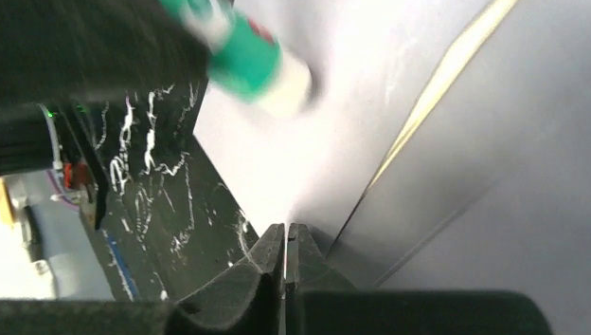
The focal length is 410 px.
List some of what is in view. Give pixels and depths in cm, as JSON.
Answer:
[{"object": "letter", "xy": [463, 46], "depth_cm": 9.4}]

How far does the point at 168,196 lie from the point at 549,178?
20.7 cm

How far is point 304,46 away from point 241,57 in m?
0.04

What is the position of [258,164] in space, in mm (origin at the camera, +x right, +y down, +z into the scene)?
(-15, -1, 165)

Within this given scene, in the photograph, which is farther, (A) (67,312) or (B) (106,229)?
(B) (106,229)

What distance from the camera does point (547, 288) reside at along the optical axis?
90 mm

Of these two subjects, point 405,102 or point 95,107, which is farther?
point 95,107

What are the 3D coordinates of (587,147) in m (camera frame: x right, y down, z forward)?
(0.058, -0.004, 0.079)

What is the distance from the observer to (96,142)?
0.34 meters

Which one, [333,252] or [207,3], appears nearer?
[207,3]

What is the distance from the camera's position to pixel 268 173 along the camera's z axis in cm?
16.1

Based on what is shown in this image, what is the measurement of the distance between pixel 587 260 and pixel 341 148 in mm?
70

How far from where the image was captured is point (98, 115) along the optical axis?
1.048ft

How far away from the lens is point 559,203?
3.34 inches

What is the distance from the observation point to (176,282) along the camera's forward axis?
10.34 inches

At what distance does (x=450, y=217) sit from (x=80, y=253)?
47.5 centimetres

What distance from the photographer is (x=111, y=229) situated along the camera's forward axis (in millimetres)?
356

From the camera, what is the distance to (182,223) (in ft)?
0.78
